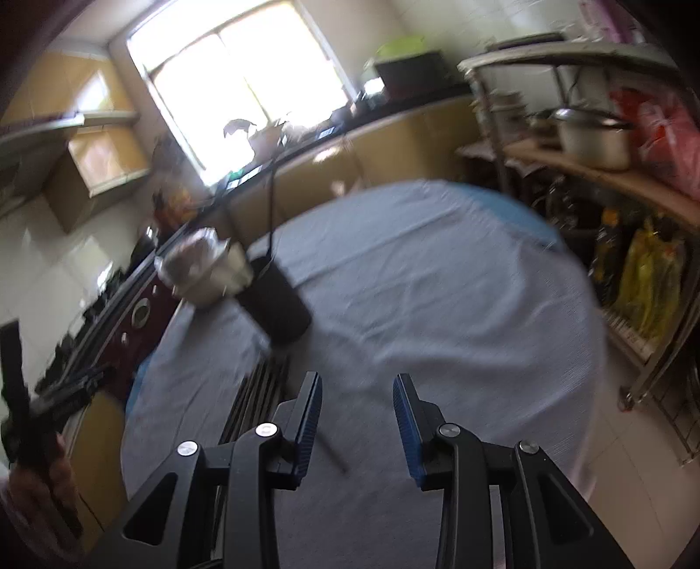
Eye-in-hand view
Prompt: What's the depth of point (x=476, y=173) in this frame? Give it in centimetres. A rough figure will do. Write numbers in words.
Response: one hundred nineteen centimetres

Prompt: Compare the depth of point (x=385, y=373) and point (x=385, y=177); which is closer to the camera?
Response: point (x=385, y=373)

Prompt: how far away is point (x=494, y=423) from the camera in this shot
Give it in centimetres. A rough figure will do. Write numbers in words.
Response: seventeen centimetres

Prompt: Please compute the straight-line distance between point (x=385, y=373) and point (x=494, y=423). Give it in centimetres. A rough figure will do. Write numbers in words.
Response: eleven centimetres

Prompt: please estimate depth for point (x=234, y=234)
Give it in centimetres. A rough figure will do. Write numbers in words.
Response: one hundred twenty centimetres

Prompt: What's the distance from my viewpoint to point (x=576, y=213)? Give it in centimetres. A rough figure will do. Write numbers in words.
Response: fifty-nine centimetres

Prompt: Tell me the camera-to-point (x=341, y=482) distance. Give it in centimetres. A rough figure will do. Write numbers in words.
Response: nineteen centimetres

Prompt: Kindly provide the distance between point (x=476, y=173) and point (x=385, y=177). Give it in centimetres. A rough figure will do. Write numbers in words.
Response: fifty centimetres

